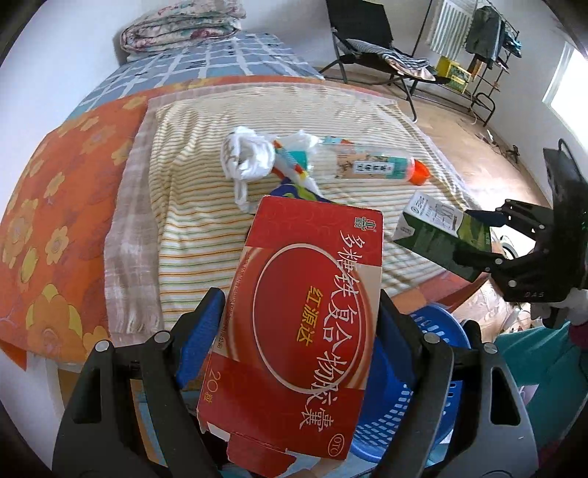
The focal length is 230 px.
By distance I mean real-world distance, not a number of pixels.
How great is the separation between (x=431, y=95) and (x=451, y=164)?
2169 millimetres

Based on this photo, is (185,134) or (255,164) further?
(185,134)

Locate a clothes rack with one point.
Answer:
(477,40)

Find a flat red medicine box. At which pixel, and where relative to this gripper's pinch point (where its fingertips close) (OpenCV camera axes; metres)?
[297,316], offset (0.002, 0.003, -0.033)

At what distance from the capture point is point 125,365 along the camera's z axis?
0.052 metres

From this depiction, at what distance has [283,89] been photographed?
448mm

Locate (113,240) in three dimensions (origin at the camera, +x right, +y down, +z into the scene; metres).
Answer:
(-0.212, 0.010, 0.201)

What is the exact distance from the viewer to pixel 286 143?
11.09 inches

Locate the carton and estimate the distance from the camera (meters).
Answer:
(437,231), 0.185 meters

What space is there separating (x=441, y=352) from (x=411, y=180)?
34.3cm

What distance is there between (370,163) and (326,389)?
26.5 centimetres

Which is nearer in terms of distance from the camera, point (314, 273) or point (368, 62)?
point (314, 273)

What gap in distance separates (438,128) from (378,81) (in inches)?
28.24

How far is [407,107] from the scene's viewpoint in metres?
1.367

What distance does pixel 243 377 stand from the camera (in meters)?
0.085

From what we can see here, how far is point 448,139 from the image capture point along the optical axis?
1230 millimetres

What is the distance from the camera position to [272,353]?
90 millimetres

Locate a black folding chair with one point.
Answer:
[365, 23]

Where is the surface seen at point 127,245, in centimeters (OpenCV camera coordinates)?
(-18.5, 1.5, 20.1)

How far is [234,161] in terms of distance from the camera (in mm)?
218

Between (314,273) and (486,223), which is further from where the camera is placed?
(486,223)

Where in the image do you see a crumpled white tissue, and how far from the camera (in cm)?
(246,154), 22.5 cm
